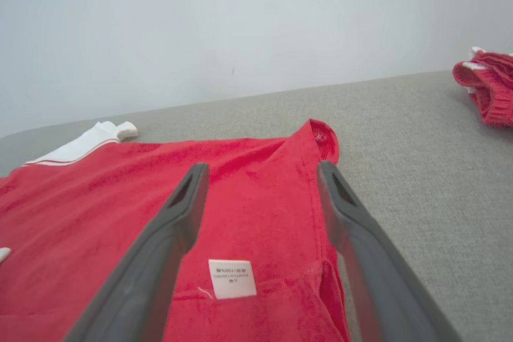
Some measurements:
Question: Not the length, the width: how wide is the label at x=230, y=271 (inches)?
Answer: The label at x=230, y=271 measures 1.0 inches across.

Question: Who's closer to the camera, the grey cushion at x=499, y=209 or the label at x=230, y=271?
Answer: Weighing the grey cushion at x=499, y=209 against the label at x=230, y=271 for camera distance, the nearer is the label.

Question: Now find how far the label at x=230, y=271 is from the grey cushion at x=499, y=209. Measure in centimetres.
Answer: The distance from the grey cushion at x=499, y=209 to the label at x=230, y=271 is 20.4 centimetres.

